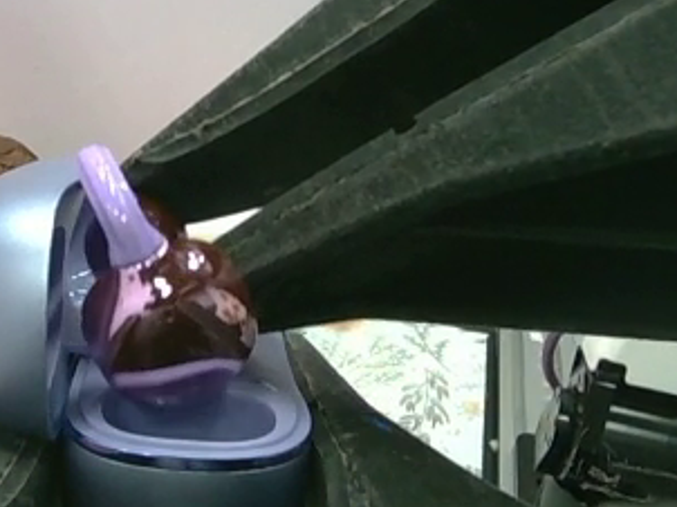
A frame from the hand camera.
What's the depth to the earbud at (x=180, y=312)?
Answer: 91 mm
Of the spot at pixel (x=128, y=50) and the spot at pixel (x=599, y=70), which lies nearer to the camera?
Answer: the spot at pixel (x=599, y=70)
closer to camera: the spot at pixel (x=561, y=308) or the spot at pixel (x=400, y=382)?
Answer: the spot at pixel (x=561, y=308)
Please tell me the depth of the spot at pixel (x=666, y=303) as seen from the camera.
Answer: 121 mm
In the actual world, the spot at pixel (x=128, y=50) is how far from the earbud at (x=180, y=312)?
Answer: 706 mm
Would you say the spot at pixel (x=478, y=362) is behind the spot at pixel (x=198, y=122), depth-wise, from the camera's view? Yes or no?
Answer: yes
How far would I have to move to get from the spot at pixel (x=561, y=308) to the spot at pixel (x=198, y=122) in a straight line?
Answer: 53 mm
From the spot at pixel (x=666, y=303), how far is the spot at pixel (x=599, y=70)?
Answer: 48 mm
